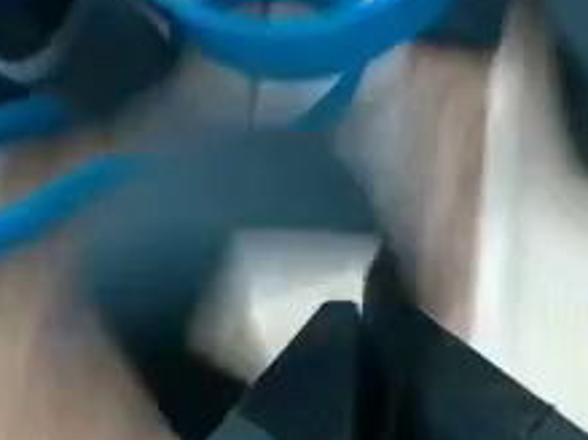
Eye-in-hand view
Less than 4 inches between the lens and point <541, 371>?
nope
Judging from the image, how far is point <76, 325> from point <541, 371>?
3.2 inches
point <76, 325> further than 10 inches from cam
nope
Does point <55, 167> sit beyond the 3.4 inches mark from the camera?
yep
